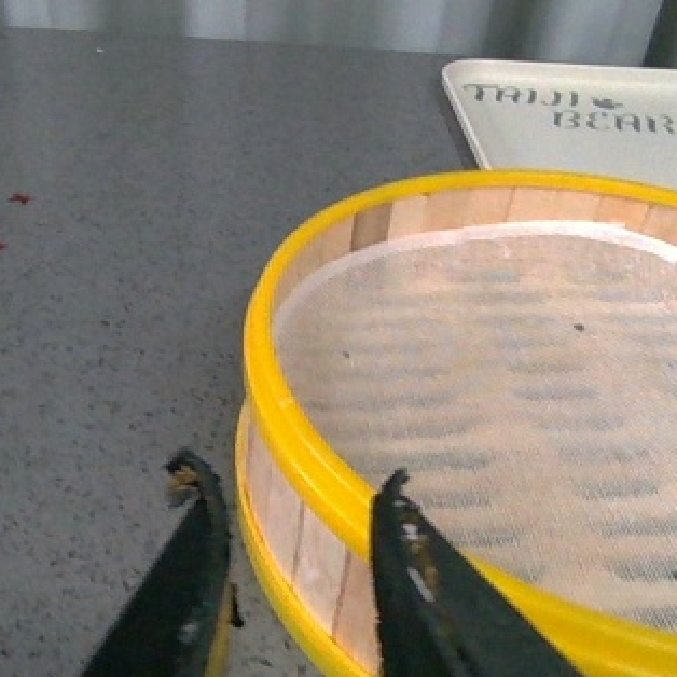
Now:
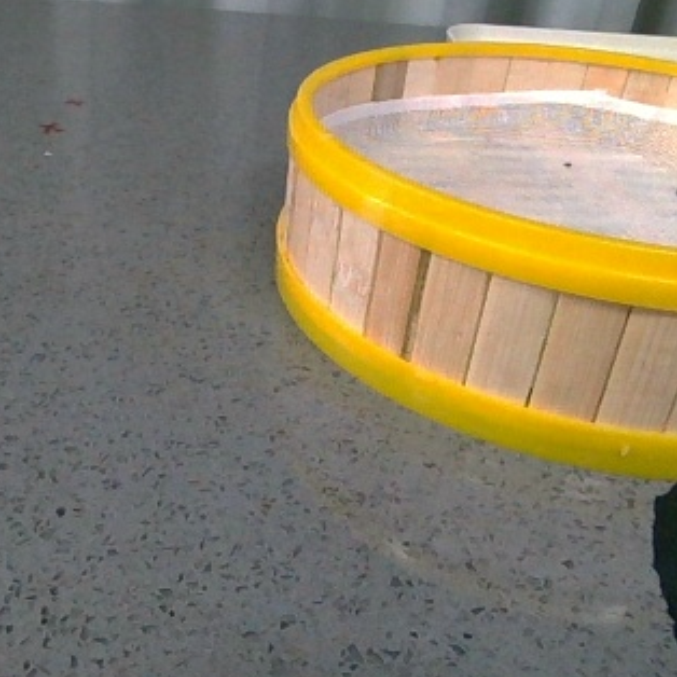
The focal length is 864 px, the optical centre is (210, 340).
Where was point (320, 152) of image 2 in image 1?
[277, 422]
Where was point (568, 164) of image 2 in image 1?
[579, 327]
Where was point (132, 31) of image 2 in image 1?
[95, 74]
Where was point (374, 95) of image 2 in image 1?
[353, 244]
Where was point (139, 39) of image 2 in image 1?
[101, 87]
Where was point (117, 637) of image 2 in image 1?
out of view
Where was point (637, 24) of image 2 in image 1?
[651, 50]
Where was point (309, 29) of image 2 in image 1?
[290, 62]
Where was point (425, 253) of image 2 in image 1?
hidden
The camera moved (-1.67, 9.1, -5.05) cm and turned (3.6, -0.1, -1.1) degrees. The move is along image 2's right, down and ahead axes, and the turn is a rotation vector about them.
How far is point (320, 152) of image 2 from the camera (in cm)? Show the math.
Match in image 1: (277, 422)
Lens distortion: small
Corrected for the turn = (277, 422) rotated by (-3.6, 0.1, 1.1) degrees = (277, 478)
Shift in y = 478 - 152 = 326 px
Pixels from centre = 478 - 340 = 138 px
Depth = (focal length · move down - pixels from centre · move ahead) / shift = (864 · 9.1 - 138 · (-5.05)) / 326 = (7862.4 - (-696.9)) / 326 = 8559.3 / 326 = 26.3 cm
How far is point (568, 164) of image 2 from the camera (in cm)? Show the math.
Match in image 1: (579, 327)
Lens distortion: small
Corrected for the turn = (579, 327) rotated by (-3.6, 0.1, 1.1) degrees = (581, 388)
Shift in y = 388 - 164 = 224 px
Pixels from centre = 388 - 340 = 48 px
Depth = (focal length · move down - pixels from centre · move ahead) / shift = (864 · 9.1 - 48 · (-5.05)) / 224 = (7862.4 - (-242.4)) / 224 = 8104.8 / 224 = 36.2 cm
